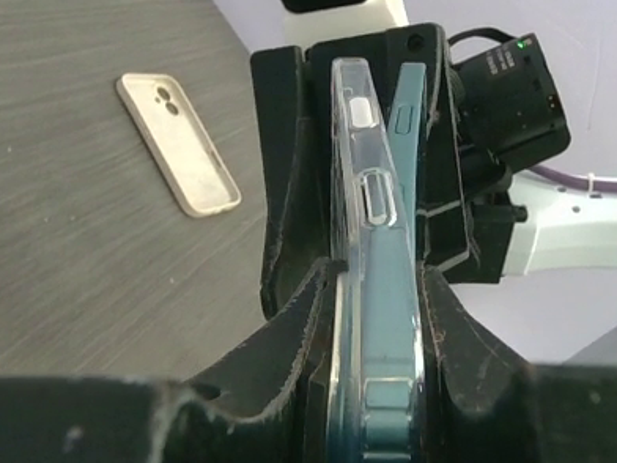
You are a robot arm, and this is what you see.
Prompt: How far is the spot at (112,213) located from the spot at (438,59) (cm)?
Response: 33.8 cm

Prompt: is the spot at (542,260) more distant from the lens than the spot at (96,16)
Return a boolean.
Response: false

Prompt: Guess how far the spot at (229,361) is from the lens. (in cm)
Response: 9.0 cm

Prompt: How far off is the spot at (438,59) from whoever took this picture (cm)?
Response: 24.3 cm

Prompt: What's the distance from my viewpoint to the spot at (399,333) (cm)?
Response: 9.0 cm

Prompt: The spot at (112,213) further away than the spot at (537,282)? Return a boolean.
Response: false

